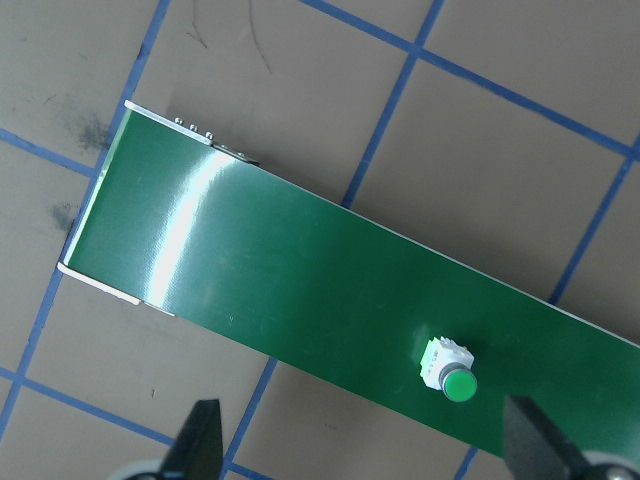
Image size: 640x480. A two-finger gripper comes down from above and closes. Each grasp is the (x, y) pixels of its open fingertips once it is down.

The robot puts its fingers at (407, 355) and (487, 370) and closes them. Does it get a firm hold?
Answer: Yes

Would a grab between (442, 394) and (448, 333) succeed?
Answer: Yes

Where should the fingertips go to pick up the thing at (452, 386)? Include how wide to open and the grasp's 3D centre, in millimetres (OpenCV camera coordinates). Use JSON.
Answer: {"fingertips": [[415, 360], [478, 369]], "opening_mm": 56, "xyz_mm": [106, 111, 403]}

